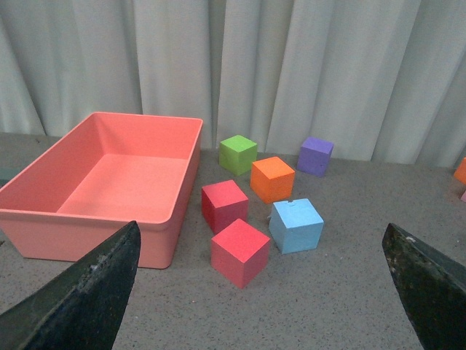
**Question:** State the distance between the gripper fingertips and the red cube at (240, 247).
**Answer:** The red cube at (240, 247) is 29.5 cm away.

